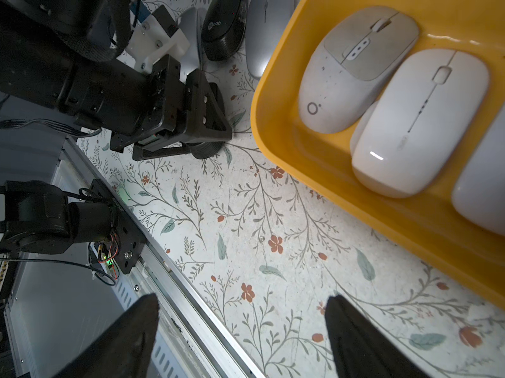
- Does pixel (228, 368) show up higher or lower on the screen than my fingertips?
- Pixel (228, 368) is lower in the picture.
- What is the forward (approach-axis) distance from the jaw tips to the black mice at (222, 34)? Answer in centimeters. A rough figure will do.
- The approach-axis offset between the TCP and the black mice at (222, 34) is 25 centimeters.
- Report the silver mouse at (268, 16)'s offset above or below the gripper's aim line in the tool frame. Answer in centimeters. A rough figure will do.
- The up/down offset of the silver mouse at (268, 16) from the tool axis, in gripper coordinates, is 14 centimeters up.
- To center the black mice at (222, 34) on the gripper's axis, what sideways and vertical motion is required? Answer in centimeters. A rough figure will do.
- To center the black mice at (222, 34) on the tool axis, the gripper moves 3 centimeters left and 13 centimeters up.
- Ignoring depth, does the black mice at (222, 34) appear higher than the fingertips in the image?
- Yes.
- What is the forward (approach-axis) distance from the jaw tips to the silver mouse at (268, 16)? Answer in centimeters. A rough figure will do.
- The approach-axis offset between the TCP and the silver mouse at (268, 16) is 23 centimeters.
